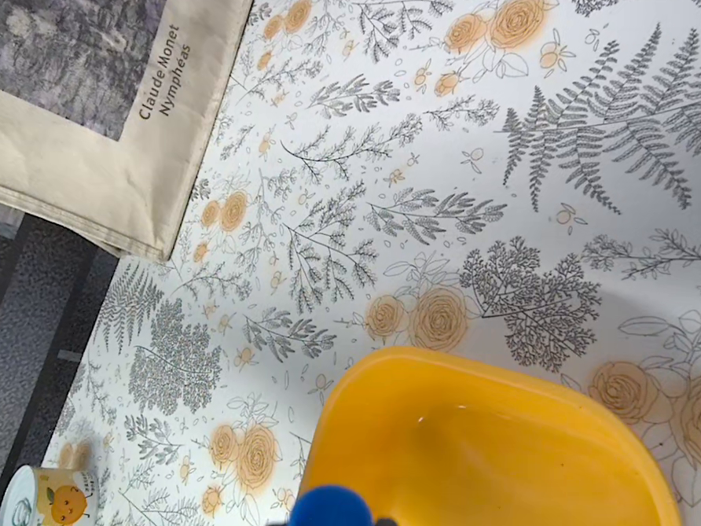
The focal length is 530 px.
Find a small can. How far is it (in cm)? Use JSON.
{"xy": [48, 509], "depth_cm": 47.8}
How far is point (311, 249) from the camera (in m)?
0.420
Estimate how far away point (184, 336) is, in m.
0.503
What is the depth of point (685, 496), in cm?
21.9
